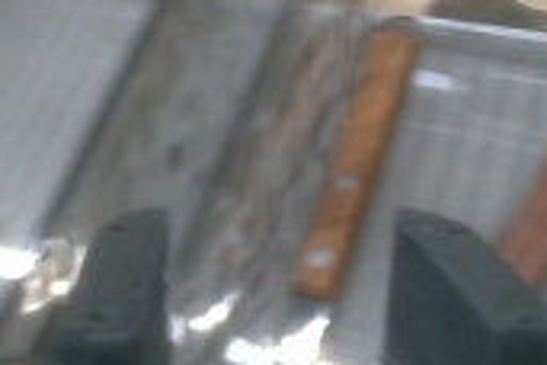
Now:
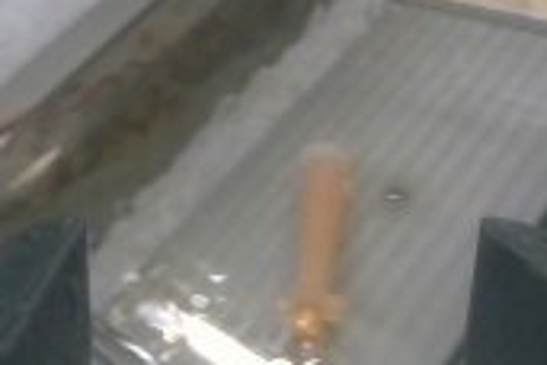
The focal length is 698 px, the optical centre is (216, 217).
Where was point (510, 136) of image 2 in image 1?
hidden
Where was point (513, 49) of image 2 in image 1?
[99, 21]
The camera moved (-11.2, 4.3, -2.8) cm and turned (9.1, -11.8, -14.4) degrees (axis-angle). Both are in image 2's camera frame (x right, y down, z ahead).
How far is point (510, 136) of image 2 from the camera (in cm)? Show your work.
Same point in image 1: hidden, so can't triangulate
Depth ≈ 29.5 cm
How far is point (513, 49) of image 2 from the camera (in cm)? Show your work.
Same point in image 1: (99, 21)
Lens distortion: small
With the camera's turn undone = (99, 21) rotated by (-9.1, 11.8, 14.4) degrees = (281, 132)
Disparity in x = 281 − 513 = -232 px
Pixels from centre = 281 − 216 = 65 px
Depth = (focal length × move right − pixels from centre × move ahead) ÷ disparity = (698 × (-11.2) − 65 × (-2.8)) ÷ (-232) = (-7817.6 − (-182)) ÷ (-232) = -7635.6 ÷ (-232) = 32.9 cm
